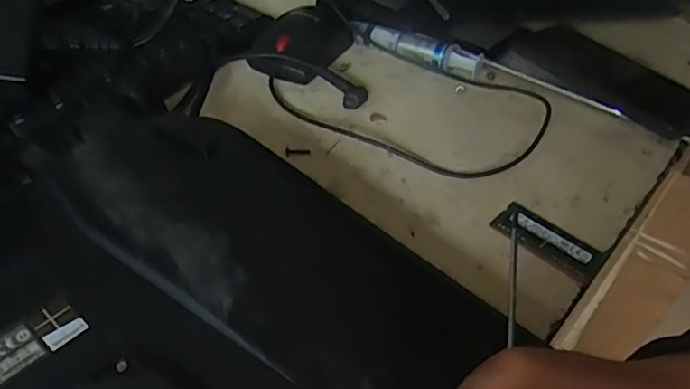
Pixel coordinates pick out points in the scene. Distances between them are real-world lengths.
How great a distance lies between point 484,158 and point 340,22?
179 millimetres

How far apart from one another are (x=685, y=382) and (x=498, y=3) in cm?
40.6

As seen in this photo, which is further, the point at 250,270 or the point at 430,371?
the point at 250,270

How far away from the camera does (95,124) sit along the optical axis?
0.363m

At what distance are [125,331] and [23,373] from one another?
40 millimetres

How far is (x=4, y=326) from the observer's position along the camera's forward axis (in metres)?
0.236

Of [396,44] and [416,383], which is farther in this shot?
[396,44]

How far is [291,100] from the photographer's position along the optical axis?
1.429ft

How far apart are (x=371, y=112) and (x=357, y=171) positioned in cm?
6.7

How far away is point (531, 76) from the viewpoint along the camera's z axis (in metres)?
0.466

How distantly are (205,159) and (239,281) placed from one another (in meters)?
0.082

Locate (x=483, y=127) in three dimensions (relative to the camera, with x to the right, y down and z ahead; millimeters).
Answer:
(104, -50, 415)

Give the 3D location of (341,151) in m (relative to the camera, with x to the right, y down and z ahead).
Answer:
(-0.002, -0.030, 0.389)

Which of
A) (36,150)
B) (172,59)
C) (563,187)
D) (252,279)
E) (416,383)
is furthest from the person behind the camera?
(172,59)

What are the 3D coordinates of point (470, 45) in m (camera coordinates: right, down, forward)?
(0.108, -0.128, 0.476)

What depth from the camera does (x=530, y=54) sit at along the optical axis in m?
0.468

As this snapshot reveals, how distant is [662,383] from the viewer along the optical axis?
0.593 ft

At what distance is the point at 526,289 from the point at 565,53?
22.9 cm

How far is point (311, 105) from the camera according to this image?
43.1 centimetres

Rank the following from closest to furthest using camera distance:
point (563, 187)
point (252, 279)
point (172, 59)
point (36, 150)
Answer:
point (252, 279) → point (36, 150) → point (563, 187) → point (172, 59)

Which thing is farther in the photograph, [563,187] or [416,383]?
[563,187]

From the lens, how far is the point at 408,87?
448 millimetres

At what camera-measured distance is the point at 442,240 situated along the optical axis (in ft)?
1.118
